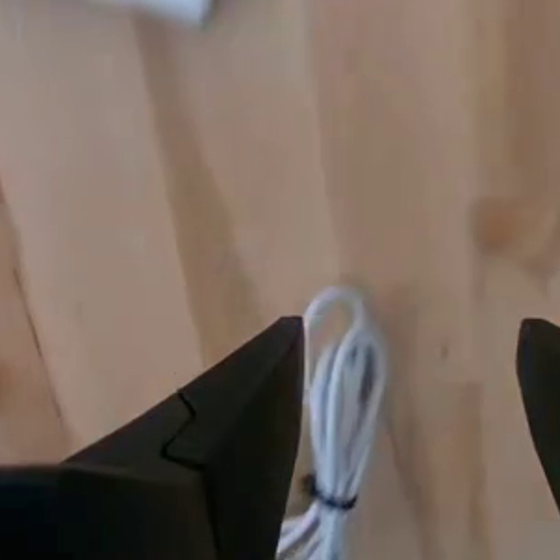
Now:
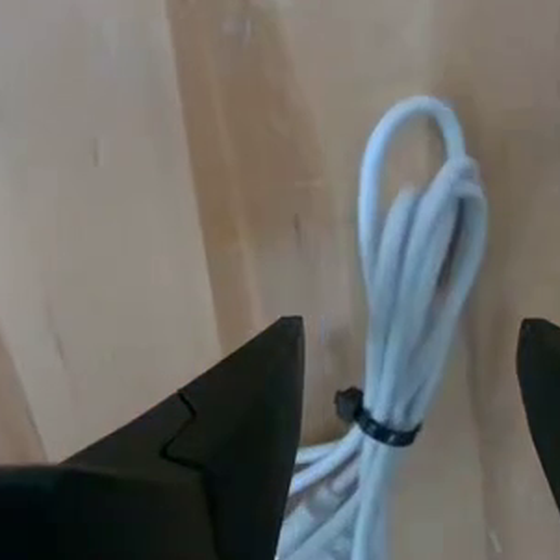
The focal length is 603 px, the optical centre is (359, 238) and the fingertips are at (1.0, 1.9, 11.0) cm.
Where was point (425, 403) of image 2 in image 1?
[359, 478]
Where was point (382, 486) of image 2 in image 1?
[337, 539]
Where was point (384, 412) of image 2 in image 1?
[331, 487]
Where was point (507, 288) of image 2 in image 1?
[409, 400]
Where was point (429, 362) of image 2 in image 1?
[359, 450]
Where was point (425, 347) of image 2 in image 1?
[355, 442]
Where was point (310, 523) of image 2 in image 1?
out of view
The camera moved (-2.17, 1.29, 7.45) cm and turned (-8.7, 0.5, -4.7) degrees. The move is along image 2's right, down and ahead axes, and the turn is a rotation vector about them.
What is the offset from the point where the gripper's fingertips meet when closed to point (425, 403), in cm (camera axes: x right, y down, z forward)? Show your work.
In image 1: (359, 478)
Lens distortion: small
Corrected for the turn = (359, 478) rotated by (8.7, -0.5, 4.7) degrees = (339, 376)
Shift in x = 339 - 425 = -86 px
Pixels from centre = 339 - 359 = -20 px
Depth = (focal length * move right - pixels from centre * move ahead) / shift = (603 * (-2.17) - (-20) * 7.45) / (-86) = (-1308.51 - (-149)) / (-86) = -1159.51 / (-86) = 13.5 cm
Right of the camera = (x - centre x) * depth / focal length = (425 - 359) * 13.5 / 603 = 1.5 cm
Down from the camera = (y - centre y) * depth / focal length = (403 - 238) * 13.5 / 603 = 3.7 cm
Offset = (right, down, depth) - fingertips = (1.5, 3.7, 13.5) - (1.0, 1.9, 11.0) = (0.5, 1.8, 2.5) cm
Would the fingertips close on that exact spot? no
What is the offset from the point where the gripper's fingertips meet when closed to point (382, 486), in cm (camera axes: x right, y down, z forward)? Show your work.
In image 1: (337, 539)
Lens distortion: small
Corrected for the turn = (337, 539) rotated by (8.7, -0.5, 4.7) degrees = (314, 429)
Shift in x = 314 - 382 = -68 px
Pixels from centre = 314 - 359 = -45 px
Depth = (focal length * move right - pixels from centre * move ahead) / shift = (603 * (-2.17) - (-45) * 7.45) / (-68) = (-1308.51 - (-335.25)) / (-68) = -973.26 / (-68) = 14.3 cm
Right of the camera = (x - centre x) * depth / focal length = (382 - 359) * 14.3 / 603 = 0.5 cm
Down from the camera = (y - centre y) * depth / focal length = (486 - 238) * 14.3 / 603 = 5.9 cm
Offset = (right, down, depth) - fingertips = (0.5, 5.9, 14.3) - (1.0, 1.9, 11.0) = (-0.5, 4.0, 3.3) cm
Would the fingertips close on that exact spot? no
